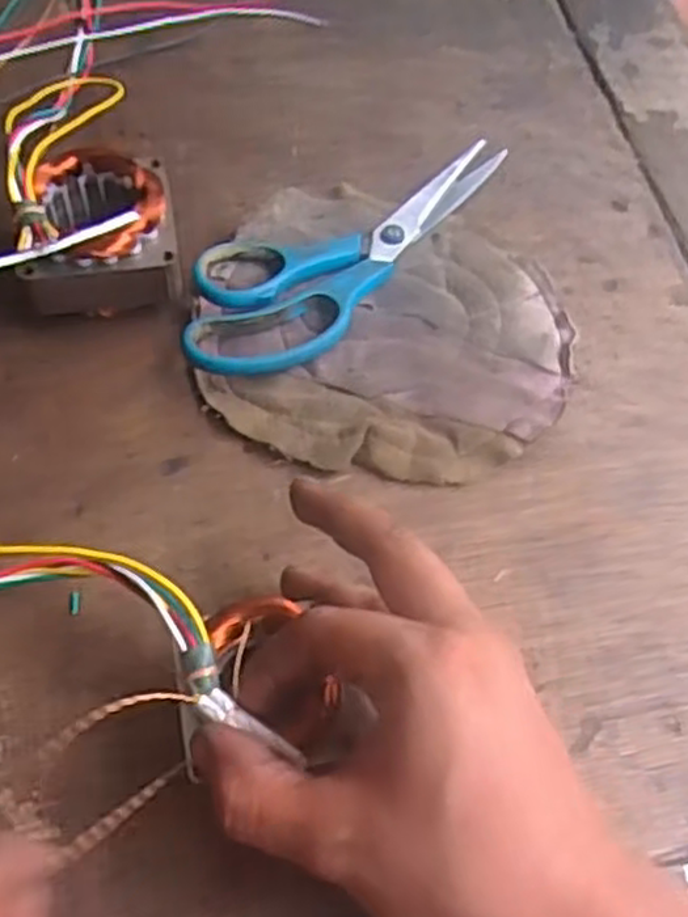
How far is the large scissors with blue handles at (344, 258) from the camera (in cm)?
46.5
